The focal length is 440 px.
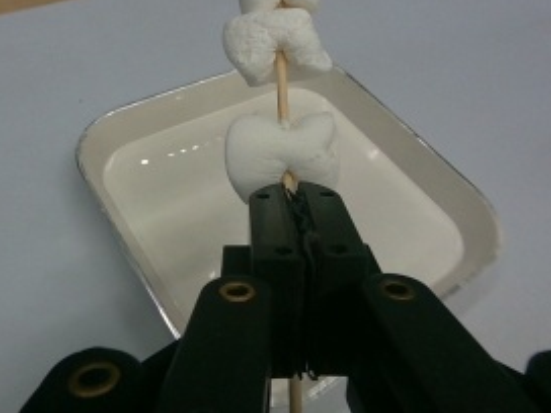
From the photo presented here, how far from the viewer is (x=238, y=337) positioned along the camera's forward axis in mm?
61

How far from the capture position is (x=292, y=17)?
10.4 cm

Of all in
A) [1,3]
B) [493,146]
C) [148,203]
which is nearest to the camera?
[148,203]

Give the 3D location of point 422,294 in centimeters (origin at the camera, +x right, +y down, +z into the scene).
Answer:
(2.4, 1.4, 7.3)

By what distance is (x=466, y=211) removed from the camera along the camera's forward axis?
0.21m

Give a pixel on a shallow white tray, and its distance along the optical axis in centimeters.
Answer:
(466, 227), 20.9 centimeters

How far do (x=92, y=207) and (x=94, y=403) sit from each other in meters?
0.15

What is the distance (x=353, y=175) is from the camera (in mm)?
225

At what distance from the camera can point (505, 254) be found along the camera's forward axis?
0.21 metres

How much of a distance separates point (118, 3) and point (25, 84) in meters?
0.09

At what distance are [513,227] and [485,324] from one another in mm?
60

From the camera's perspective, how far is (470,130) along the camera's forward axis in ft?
0.86

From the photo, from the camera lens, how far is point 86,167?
0.599 ft

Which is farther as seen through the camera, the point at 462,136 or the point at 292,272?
the point at 462,136

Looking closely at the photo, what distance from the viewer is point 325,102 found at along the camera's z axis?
253 mm

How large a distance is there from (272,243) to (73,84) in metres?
0.20

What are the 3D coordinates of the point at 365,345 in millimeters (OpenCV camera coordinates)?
(14, 22, 72)

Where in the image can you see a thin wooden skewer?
(284, 79)

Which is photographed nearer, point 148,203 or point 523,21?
point 148,203
